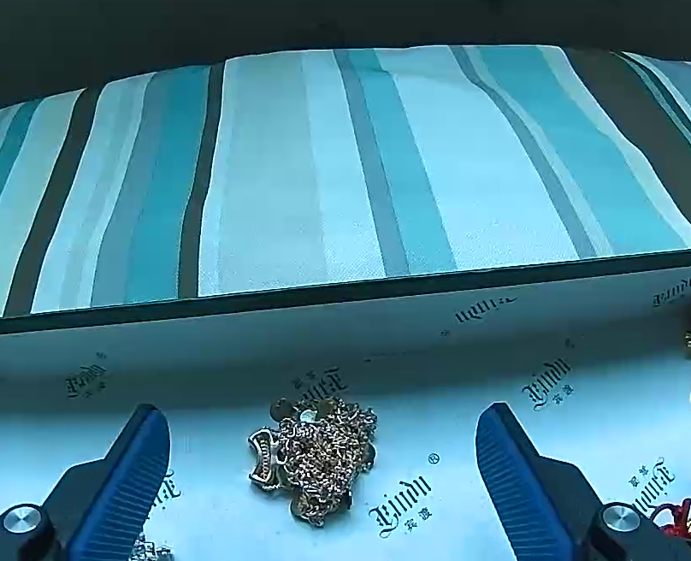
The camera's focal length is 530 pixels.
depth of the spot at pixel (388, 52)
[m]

0.301 m.

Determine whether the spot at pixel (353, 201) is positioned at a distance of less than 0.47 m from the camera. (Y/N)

Y.

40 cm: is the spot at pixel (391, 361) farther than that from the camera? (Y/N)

N.

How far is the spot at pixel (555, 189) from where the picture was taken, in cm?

21.0 cm.

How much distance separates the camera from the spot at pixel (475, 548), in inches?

5.0 in.

